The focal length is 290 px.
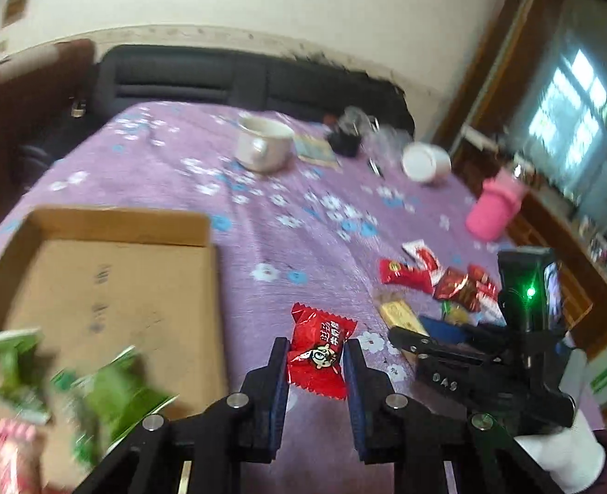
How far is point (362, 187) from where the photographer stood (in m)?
0.47

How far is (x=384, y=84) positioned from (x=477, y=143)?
64.9 centimetres

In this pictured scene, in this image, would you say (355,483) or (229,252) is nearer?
(355,483)

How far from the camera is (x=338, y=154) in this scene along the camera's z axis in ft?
1.85

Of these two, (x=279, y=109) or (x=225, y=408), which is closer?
(x=225, y=408)

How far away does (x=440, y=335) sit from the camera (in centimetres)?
24.2

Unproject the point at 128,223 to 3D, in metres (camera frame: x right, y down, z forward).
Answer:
(-0.163, -0.025, 0.231)

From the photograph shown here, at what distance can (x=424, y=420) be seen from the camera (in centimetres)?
6.4

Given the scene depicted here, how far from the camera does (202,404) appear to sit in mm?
159

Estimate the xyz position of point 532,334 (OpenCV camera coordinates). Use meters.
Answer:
(0.129, 0.046, 0.116)

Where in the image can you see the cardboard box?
(108, 279)

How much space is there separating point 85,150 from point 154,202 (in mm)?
206

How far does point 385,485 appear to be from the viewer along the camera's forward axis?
141 millimetres

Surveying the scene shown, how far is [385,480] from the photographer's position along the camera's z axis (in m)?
0.14

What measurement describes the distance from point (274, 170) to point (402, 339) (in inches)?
12.02

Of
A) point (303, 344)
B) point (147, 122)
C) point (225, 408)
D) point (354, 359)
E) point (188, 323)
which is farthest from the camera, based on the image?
point (147, 122)

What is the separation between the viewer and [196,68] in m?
1.15

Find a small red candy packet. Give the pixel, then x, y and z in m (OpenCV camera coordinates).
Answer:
(319,357), at (0.007, 0.049, 0.120)

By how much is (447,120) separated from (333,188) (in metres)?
1.49
